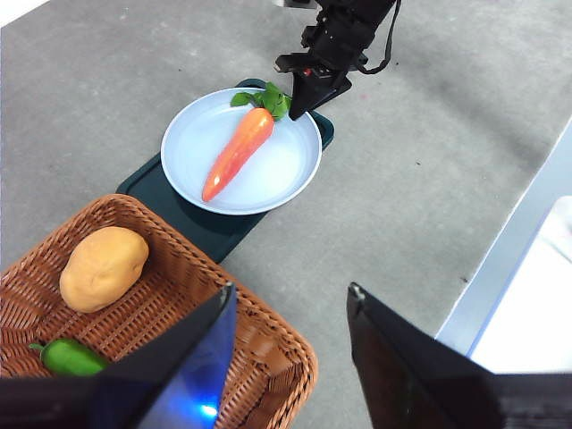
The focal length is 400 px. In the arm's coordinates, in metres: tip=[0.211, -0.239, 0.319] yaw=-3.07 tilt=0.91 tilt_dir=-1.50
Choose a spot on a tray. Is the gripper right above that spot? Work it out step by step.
Tray: pixel (171, 201)
Spot straight below the gripper: (295, 402)
Error right in the image ≈ -0.151 m
Error up in the image ≈ 0.233 m
Image right, in the arm's axes = (cos(yaw), sin(yaw)) = (cos(-3.07), sin(-3.07)) = (-0.997, -0.072)
Image up, in the arm's axes = (-sin(yaw), cos(yaw)) = (0.072, -0.997)
Move = error right · image right + error up · image up = -0.151 · (-0.997, -0.072) + 0.233 · (0.072, -0.997) = (0.167, -0.221) m
Target = tip + move = (0.211, -0.239) + (0.167, -0.221) = (0.378, -0.460) m
Length of the move = √(0.167² + (-0.221)²) = 0.277 m
Lined up (within 0.02 m)? 0.277 ≥ 0.02, so no
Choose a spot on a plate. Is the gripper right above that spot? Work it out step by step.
Plate: pixel (278, 171)
Spot straight below the gripper: (295, 402)
Error right in the image ≈ -0.018 m
Error up in the image ≈ 0.277 m
Image right, in the arm's axes = (cos(yaw), sin(yaw)) = (cos(-3.07), sin(-3.07)) = (-0.997, -0.072)
Image up, in the arm's axes = (-sin(yaw), cos(yaw)) = (0.072, -0.997)
Move = error right · image right + error up · image up = -0.018 · (-0.997, -0.072) + 0.277 · (0.072, -0.997) = (0.038, -0.275) m
Target = tip + move = (0.211, -0.239) + (0.038, -0.275) = (0.249, -0.514) m
Length of the move = √(0.038² + (-0.275)²) = 0.278 m
Lined up (within 0.02 m)? 0.278 ≥ 0.02, so no
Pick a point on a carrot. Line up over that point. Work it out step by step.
Carrot: pixel (234, 155)
Spot straight below the gripper: (295, 402)
Error right in the image ≈ -0.071 m
Error up in the image ≈ 0.281 m
Image right, in the arm's axes = (cos(yaw), sin(yaw)) = (cos(-3.07), sin(-3.07)) = (-0.997, -0.072)
Image up, in the arm's axes = (-sin(yaw), cos(yaw)) = (0.072, -0.997)
Move = error right · image right + error up · image up = -0.071 · (-0.997, -0.072) + 0.281 · (0.072, -0.997) = (0.091, -0.275) m
Target = tip + move = (0.211, -0.239) + (0.091, -0.275) = (0.302, -0.514) m
Length of the move = √(0.091² + (-0.275)²) = 0.290 m
Lined up before moving (within 0.02 m)? 0.290 ≥ 0.02, so no
